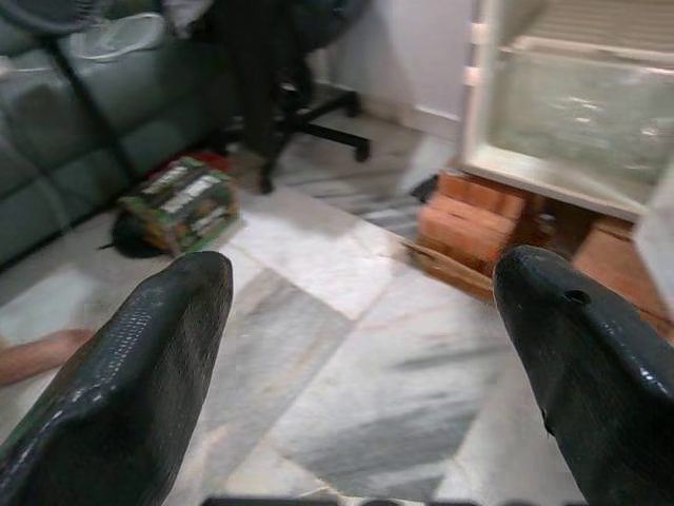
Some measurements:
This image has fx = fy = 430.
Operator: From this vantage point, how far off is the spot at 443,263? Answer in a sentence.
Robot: The depth is 98.7 centimetres.
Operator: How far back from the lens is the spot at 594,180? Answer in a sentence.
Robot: That's 85.0 centimetres.
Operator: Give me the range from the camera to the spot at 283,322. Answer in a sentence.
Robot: The depth is 97.9 centimetres.
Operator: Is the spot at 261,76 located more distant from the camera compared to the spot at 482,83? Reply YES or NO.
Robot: YES
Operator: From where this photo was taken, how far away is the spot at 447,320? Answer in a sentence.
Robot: I'd estimate 93.3 centimetres.
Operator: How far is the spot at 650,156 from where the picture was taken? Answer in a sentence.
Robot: The camera is 80.4 centimetres from the spot at 650,156.
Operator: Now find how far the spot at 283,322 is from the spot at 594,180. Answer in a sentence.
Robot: It comes to 71.4 centimetres.
